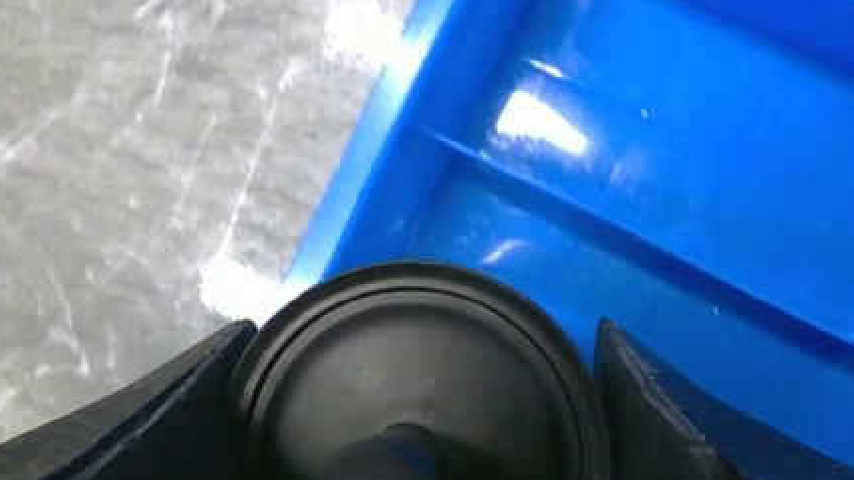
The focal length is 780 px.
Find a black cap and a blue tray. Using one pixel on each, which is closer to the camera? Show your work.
Black cap: at (416, 469), depth ≈ 10.1 cm
Blue tray: at (727, 84), depth ≈ 26.7 cm
Compare the depths: 10.1 < 26.7
Answer: black cap
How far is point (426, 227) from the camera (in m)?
0.282
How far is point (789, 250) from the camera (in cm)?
26.6
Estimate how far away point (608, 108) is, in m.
0.274
